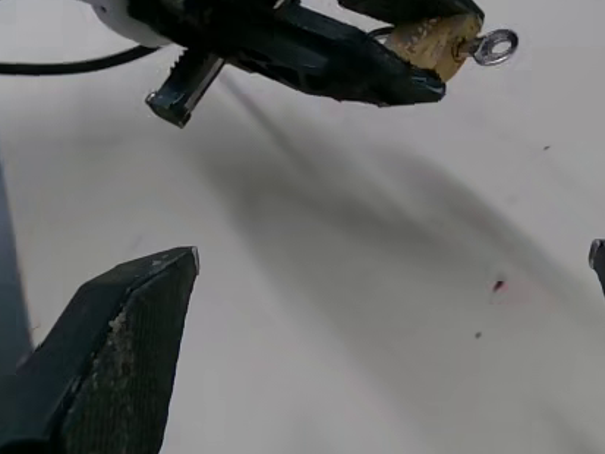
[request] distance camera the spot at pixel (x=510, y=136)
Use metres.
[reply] 0.254 m
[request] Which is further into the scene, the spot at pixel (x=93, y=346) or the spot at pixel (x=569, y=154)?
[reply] the spot at pixel (x=569, y=154)
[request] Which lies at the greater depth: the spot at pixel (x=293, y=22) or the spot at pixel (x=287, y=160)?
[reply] the spot at pixel (x=287, y=160)
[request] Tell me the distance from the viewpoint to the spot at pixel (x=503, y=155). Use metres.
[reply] 0.247 m
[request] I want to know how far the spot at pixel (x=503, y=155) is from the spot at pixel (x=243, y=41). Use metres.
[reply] 0.130 m
